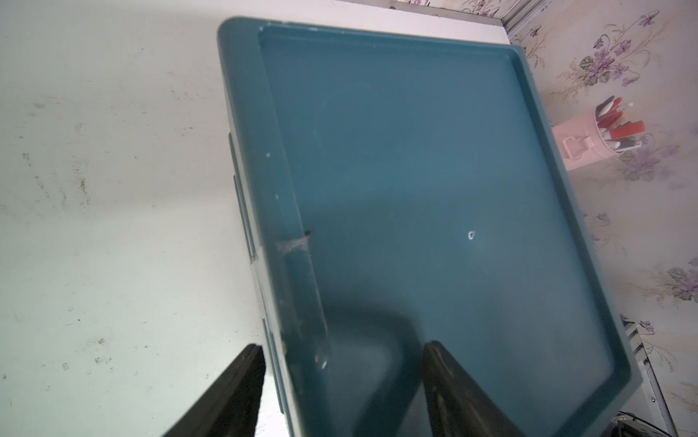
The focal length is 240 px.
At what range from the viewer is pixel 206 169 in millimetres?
286

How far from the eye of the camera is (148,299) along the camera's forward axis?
9.62 inches

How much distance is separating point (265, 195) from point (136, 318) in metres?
0.25

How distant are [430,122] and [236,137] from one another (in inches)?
3.85

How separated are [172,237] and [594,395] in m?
0.35

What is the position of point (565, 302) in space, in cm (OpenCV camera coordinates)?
(13.1, 4.8, 14.4)

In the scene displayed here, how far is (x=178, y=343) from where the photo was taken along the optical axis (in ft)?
0.81

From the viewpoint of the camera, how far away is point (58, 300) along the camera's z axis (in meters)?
0.22

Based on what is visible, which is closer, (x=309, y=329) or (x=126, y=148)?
(x=309, y=329)

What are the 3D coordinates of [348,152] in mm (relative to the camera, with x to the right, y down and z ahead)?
(1, -26, 108)

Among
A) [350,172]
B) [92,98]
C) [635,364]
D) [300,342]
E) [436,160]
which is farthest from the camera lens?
[92,98]

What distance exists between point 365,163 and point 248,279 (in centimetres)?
22.6

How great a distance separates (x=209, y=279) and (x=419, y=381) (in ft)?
0.80

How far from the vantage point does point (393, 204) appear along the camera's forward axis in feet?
0.37

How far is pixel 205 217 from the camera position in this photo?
276 mm

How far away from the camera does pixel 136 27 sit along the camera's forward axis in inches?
11.30

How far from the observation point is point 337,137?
0.11 m

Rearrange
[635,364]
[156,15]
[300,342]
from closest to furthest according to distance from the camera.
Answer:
1. [300,342]
2. [635,364]
3. [156,15]

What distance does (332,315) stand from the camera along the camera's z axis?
0.09m

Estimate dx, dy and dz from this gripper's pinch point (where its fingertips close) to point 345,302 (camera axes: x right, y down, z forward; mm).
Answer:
(0, -18, 2)

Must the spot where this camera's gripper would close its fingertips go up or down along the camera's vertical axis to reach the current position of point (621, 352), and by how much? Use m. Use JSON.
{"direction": "down", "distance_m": 0.028}

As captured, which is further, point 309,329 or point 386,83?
point 386,83

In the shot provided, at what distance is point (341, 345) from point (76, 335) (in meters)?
0.28

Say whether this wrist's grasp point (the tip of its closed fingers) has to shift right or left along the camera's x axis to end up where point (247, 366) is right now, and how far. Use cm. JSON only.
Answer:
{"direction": "left", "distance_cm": 3.2}

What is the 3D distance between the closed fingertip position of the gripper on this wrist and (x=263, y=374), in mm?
33

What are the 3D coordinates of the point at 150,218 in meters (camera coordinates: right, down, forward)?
(-0.205, 0.003, 0.257)

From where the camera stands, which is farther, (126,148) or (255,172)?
(126,148)
